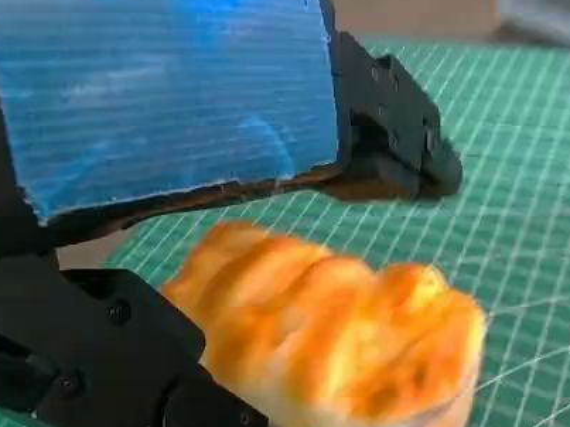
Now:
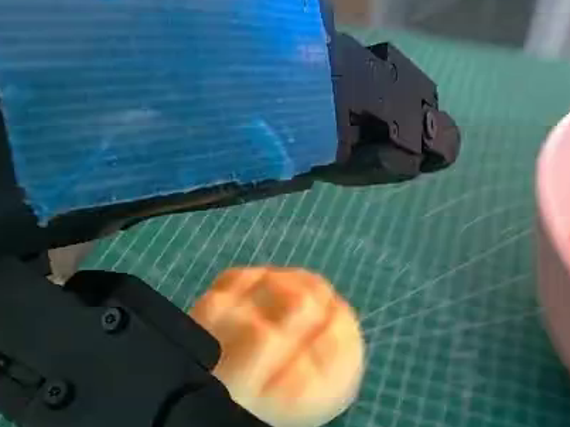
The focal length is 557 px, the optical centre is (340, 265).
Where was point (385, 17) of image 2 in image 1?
out of view
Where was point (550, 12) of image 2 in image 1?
out of view
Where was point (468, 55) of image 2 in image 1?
out of view
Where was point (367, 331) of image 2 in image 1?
out of view
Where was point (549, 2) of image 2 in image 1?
out of view
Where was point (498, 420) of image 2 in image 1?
out of view
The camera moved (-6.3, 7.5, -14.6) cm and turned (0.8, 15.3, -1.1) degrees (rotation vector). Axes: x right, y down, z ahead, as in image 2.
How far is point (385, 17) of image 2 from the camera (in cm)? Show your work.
Same point in image 1: out of view, so can't triangulate
Depth by eye ≈ 178.2 cm
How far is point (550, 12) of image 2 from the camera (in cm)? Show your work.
Same point in image 1: out of view, so can't triangulate
Depth by eye ≈ 145.2 cm
